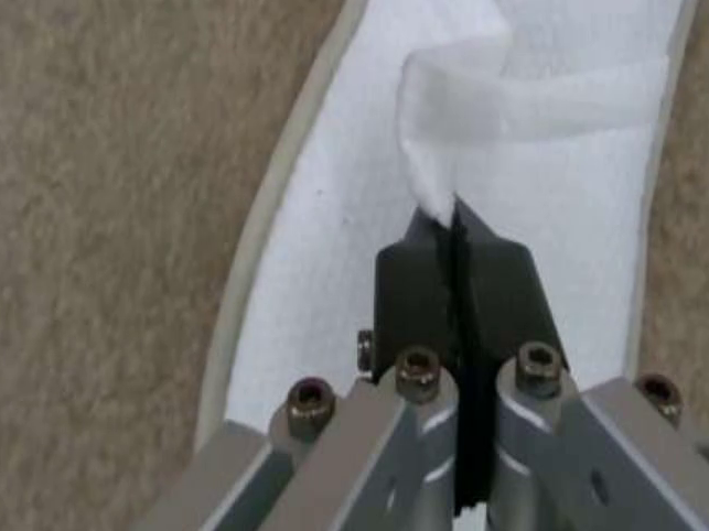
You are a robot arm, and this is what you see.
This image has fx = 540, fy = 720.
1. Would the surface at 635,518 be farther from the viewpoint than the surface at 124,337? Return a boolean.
False
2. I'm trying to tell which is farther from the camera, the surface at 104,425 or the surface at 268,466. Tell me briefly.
The surface at 104,425 is the more distant one.
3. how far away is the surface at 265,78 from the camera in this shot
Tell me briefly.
Around 149 millimeters.
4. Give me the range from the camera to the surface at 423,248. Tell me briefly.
Estimated at 123 millimeters.
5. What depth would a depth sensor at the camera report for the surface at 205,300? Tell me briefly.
The surface at 205,300 sits about 146 millimeters away.
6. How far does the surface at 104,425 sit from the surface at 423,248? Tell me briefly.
I get 90 millimeters.
